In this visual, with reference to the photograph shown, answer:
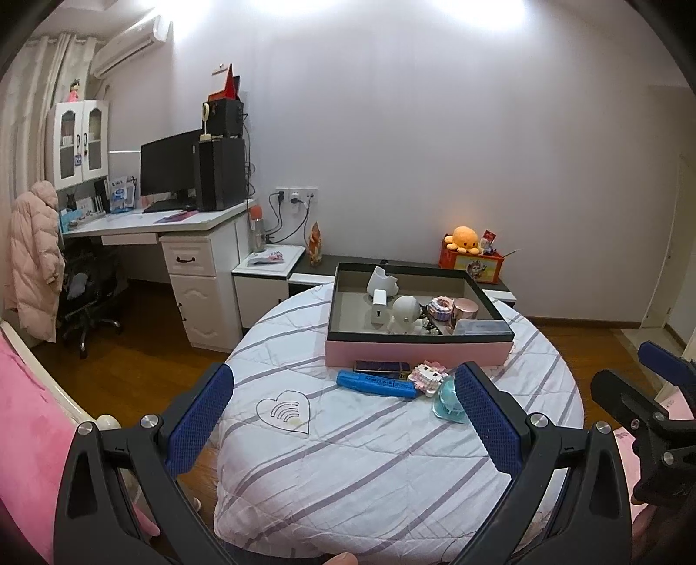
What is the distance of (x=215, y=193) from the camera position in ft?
3.81

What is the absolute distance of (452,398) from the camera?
0.942ft

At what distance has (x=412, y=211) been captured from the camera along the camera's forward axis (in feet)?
4.70

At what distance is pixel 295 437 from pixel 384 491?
11.3 centimetres

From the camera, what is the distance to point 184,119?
50.39 inches

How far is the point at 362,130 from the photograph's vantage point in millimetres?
1260

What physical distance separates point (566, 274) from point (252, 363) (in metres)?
2.10

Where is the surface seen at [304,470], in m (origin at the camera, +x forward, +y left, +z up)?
(0.221, 0.037, -0.185)

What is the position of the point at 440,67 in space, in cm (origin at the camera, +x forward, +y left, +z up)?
(103.0, -54.5, 120.1)

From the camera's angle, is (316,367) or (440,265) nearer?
(316,367)

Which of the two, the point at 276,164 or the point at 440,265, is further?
the point at 440,265

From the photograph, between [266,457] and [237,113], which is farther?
[237,113]

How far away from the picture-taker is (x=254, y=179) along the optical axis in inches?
56.46

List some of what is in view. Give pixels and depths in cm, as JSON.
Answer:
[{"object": "teal jar", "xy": [447, 402], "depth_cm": 28.8}, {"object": "blue marker", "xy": [376, 385], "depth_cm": 32.0}]

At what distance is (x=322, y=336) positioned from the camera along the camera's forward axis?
423 millimetres

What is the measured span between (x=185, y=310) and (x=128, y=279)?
138.0 centimetres

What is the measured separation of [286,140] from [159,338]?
4.695 feet

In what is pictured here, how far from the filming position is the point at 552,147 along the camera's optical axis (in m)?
1.11
